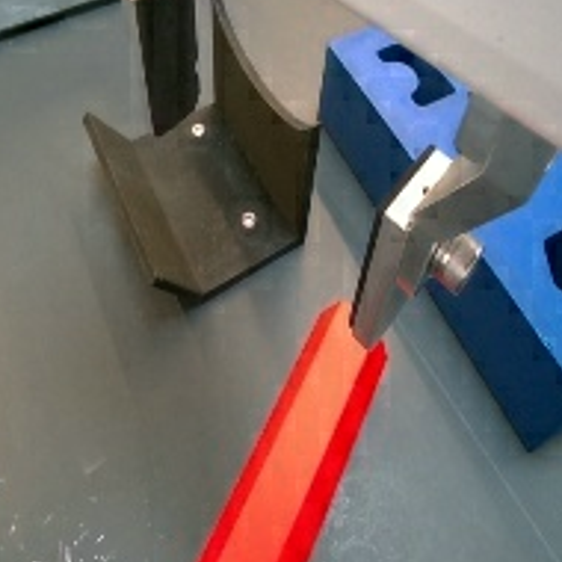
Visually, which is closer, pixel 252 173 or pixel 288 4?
pixel 252 173

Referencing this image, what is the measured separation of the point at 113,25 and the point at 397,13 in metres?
0.402

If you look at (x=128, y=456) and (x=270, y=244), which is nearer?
(x=128, y=456)

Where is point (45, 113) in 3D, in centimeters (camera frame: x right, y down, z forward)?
(-18.6, -9.9, 34.9)

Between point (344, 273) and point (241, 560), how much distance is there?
15.7cm

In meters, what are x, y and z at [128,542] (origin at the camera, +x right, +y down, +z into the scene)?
(-0.074, 0.096, 0.217)

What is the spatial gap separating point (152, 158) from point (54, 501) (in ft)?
0.603

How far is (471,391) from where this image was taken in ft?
0.889

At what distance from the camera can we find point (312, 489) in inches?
8.00

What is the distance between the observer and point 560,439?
262 millimetres

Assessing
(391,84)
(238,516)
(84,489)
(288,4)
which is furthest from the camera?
(288,4)

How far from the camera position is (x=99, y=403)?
0.248 m

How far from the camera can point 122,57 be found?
1.270 feet

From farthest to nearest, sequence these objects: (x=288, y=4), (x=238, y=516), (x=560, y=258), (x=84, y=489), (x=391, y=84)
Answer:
(x=288, y=4) > (x=391, y=84) > (x=560, y=258) > (x=84, y=489) > (x=238, y=516)

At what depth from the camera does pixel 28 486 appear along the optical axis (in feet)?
0.735

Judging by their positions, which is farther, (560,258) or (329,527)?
(560,258)

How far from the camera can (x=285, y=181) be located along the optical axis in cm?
29.3

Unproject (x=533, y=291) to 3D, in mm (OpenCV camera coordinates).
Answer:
(127, 4, 243)

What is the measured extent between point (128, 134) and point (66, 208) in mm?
67

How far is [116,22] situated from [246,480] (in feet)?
1.136

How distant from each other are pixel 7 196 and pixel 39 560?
0.631 ft

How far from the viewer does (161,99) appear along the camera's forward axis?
0.167m

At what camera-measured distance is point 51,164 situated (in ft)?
1.068
